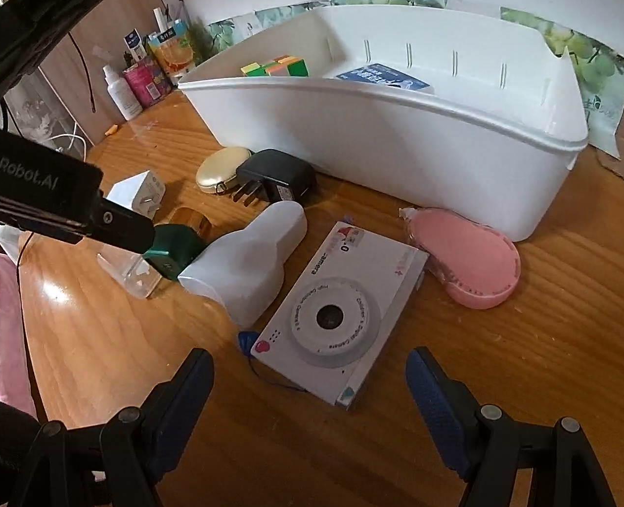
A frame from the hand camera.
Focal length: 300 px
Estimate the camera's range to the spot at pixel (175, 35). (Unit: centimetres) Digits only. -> 42.6
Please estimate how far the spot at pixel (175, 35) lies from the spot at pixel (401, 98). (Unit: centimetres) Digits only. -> 55.3
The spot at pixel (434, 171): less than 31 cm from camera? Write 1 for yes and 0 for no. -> 1
